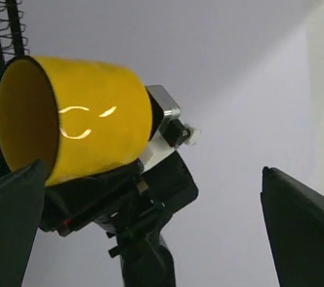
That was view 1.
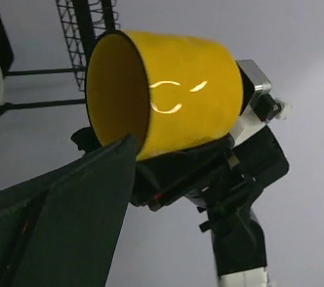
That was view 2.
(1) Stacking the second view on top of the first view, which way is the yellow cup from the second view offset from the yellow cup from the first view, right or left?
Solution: right
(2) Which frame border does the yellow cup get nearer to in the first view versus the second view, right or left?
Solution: left
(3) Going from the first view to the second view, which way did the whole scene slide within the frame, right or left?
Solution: right
